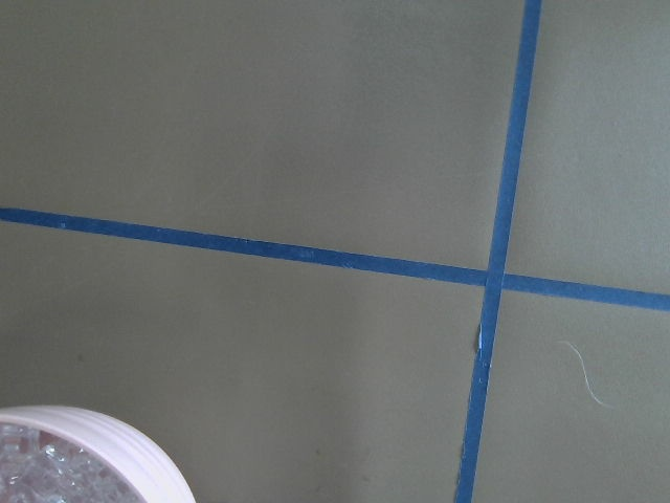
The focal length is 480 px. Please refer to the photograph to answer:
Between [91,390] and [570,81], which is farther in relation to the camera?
[91,390]

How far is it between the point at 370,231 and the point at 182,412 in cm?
17.4

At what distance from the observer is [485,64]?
0.306 m

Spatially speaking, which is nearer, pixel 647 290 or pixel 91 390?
pixel 647 290

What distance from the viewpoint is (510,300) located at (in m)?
0.306

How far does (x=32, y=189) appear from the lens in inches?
13.07

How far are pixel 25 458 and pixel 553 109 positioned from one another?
15.33 inches

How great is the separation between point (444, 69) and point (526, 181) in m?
0.088

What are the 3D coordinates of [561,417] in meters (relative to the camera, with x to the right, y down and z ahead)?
(0.141, 0.105, 0.303)

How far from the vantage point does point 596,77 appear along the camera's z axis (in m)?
0.300

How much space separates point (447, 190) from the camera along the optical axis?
0.309 m

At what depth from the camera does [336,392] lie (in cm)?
31.5

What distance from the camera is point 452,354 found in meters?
0.309

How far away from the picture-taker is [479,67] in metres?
0.306

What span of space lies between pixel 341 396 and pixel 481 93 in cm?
21.3

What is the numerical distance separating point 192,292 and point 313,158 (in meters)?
0.120

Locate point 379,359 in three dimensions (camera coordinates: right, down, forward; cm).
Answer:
(2.8, 7.1, 31.3)

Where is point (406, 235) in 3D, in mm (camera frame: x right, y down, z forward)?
(45, -9, 311)

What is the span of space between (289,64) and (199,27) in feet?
0.217

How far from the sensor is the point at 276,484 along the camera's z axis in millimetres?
319
